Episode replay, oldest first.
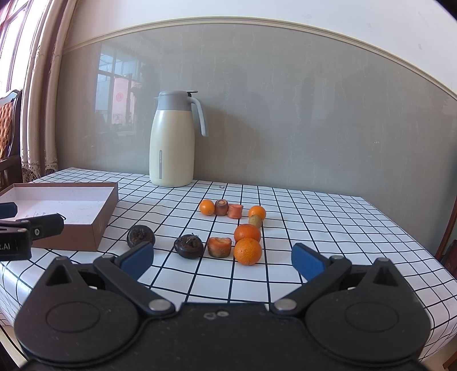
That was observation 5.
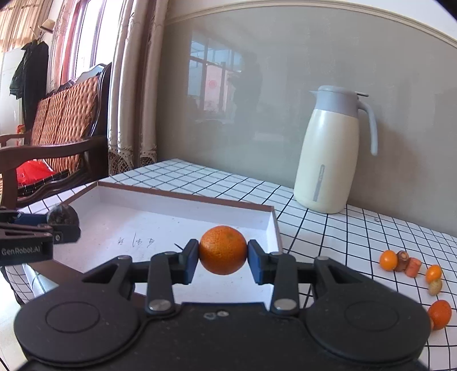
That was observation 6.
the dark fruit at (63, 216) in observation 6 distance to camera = 17.4 centimetres
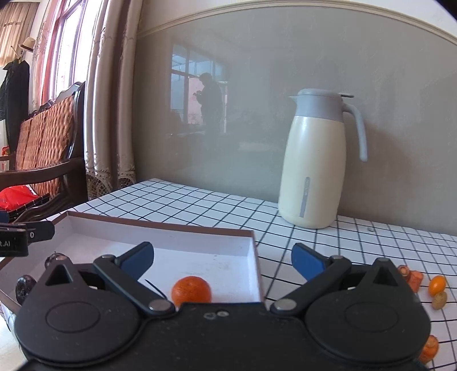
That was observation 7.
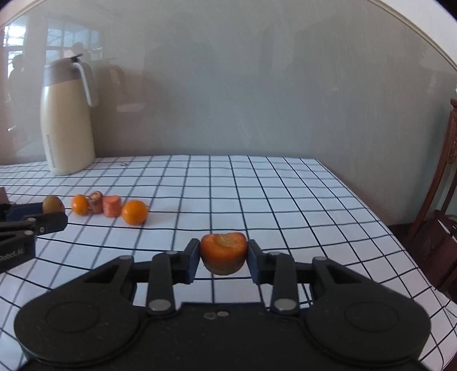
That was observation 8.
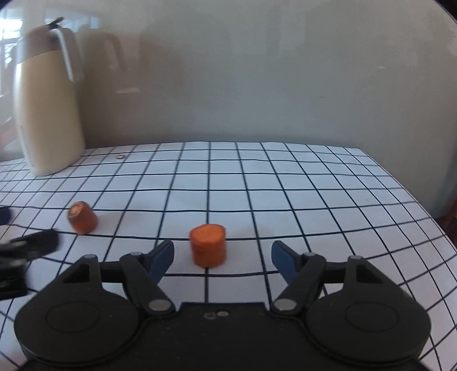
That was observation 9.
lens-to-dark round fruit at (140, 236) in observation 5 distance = 29.6 centimetres
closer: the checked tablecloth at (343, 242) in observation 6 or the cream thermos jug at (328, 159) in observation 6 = the checked tablecloth
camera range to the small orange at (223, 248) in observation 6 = 12.9 centimetres
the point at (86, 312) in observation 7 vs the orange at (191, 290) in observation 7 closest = the point at (86, 312) in observation 7
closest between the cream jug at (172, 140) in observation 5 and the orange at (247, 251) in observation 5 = the orange
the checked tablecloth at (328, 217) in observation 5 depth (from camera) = 47.7 centimetres
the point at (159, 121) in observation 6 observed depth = 76.6 centimetres
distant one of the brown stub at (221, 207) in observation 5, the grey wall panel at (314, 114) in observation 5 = the grey wall panel
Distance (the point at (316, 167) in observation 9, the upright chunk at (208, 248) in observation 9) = 24.8 centimetres
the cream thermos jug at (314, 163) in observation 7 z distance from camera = 36.6 centimetres
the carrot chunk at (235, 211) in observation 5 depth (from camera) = 43.6 centimetres
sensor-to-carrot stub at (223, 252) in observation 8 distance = 13.0 centimetres
